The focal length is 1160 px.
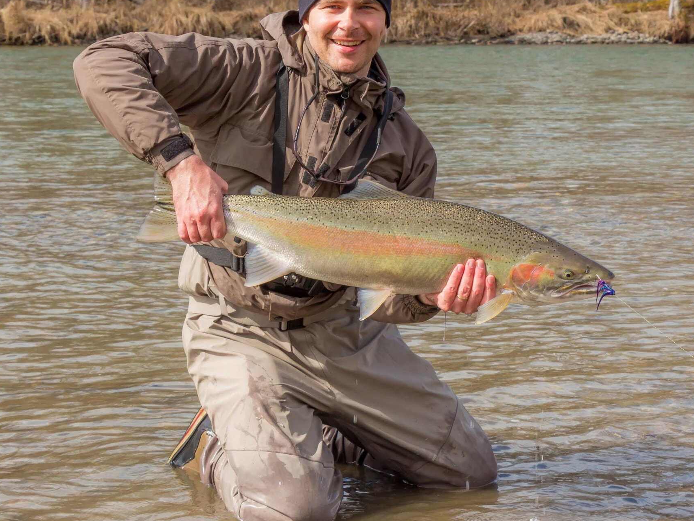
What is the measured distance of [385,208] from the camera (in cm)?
359

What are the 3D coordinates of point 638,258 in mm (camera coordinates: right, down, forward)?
(1864, -15, 7343)

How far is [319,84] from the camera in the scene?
393cm

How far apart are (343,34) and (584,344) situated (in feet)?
7.97

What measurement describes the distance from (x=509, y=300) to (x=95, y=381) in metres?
2.22

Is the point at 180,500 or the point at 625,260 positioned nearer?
the point at 180,500

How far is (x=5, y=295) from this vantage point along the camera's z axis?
21.2ft

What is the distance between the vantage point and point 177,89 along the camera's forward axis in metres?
3.90

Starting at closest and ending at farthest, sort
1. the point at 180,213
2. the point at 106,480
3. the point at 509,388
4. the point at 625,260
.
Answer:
the point at 180,213, the point at 106,480, the point at 509,388, the point at 625,260

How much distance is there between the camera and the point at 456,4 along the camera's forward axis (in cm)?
3909

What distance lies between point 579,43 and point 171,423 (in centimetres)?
3244

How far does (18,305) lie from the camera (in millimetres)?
6272

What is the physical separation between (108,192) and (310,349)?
628 centimetres

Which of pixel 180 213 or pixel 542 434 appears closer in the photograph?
pixel 180 213

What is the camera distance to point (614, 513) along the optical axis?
3826 mm

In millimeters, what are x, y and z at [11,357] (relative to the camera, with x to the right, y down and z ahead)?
(-1535, 444, 5410)

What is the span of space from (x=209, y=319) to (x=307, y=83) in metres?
0.89

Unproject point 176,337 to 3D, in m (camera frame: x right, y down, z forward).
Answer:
(-0.84, 0.38, 5.77)

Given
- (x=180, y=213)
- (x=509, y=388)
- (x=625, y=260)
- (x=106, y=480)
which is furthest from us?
(x=625, y=260)

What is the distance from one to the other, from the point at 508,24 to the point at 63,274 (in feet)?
103

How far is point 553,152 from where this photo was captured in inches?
486

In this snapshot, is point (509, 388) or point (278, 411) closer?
point (278, 411)

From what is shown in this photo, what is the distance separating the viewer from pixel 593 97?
62.6 feet
